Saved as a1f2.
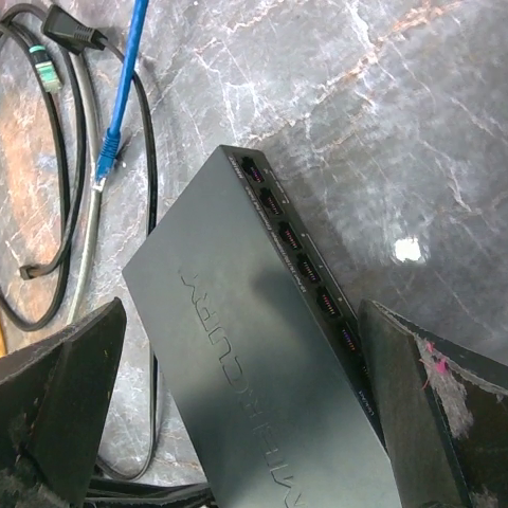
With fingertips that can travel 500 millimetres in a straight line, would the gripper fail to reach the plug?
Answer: Nope
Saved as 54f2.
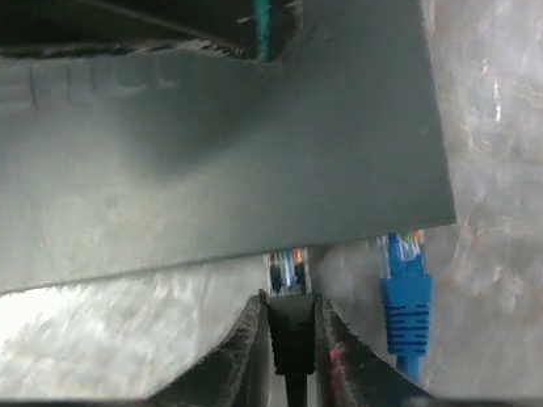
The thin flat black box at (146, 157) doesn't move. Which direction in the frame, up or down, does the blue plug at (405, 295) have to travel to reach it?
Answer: up
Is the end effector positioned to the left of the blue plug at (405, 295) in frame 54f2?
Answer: Yep
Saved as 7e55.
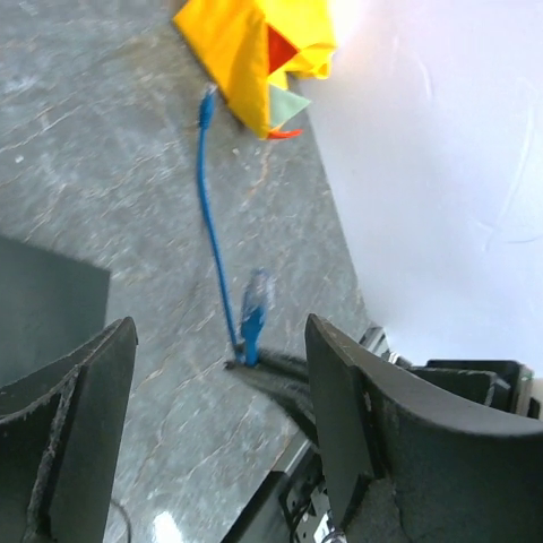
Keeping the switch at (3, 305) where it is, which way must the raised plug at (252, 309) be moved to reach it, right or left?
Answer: left
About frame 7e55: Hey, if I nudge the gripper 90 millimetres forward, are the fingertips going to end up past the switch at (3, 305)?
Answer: Yep
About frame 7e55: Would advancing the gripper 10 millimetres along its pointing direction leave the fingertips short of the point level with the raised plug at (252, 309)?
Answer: Yep
